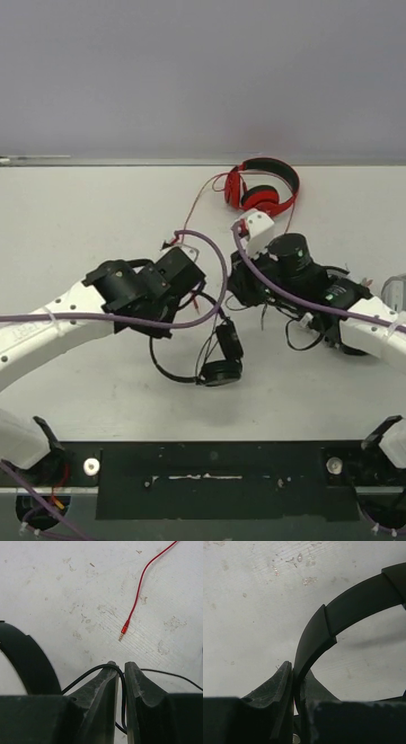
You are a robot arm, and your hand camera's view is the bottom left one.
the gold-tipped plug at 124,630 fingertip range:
6.7in
